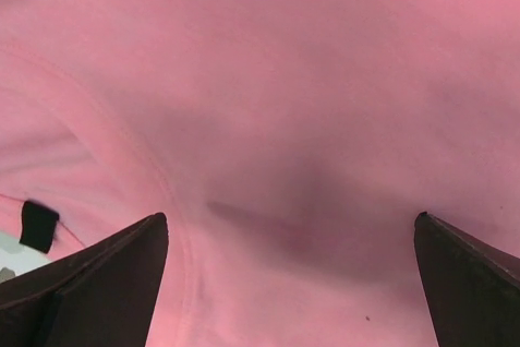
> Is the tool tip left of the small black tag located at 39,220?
no
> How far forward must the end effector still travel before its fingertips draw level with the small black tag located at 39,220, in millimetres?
28 mm
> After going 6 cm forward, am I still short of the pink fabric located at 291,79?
no
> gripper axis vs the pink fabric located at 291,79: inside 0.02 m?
no
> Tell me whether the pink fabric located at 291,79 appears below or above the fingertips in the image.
above
